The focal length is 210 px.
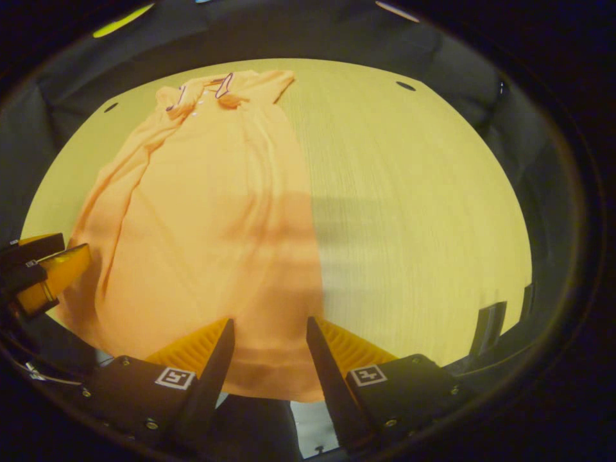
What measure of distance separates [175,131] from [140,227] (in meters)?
0.17

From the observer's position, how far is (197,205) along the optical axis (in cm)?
17.7

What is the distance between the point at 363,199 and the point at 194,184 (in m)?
0.17

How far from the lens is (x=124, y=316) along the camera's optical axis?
0.12 m

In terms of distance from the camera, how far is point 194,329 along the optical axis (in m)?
0.14

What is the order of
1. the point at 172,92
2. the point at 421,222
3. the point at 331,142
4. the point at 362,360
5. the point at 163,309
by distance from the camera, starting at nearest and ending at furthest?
the point at 362,360, the point at 163,309, the point at 421,222, the point at 331,142, the point at 172,92

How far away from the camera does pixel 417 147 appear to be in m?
0.25

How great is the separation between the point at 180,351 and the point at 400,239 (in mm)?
200

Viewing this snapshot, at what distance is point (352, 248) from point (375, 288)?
0.145 feet

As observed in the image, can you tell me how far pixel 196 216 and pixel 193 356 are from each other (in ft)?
0.46

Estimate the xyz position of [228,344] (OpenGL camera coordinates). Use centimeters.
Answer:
(-5.0, -8.7, -11.0)

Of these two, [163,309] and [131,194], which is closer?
[163,309]

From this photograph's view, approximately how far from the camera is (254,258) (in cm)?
16.3

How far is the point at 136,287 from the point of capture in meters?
0.14

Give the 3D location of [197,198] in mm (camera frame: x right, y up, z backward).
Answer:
(-108, 37, -179)

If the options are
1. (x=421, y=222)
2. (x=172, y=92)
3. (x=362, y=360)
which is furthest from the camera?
(x=172, y=92)

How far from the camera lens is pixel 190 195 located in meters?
0.18

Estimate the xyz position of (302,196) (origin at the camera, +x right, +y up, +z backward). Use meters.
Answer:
(-0.004, 0.037, -0.191)

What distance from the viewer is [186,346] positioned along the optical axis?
85 millimetres

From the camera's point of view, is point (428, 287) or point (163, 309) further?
point (428, 287)

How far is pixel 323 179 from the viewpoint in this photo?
0.665 ft

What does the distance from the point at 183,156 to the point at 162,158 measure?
1.27 inches

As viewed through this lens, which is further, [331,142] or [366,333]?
[331,142]
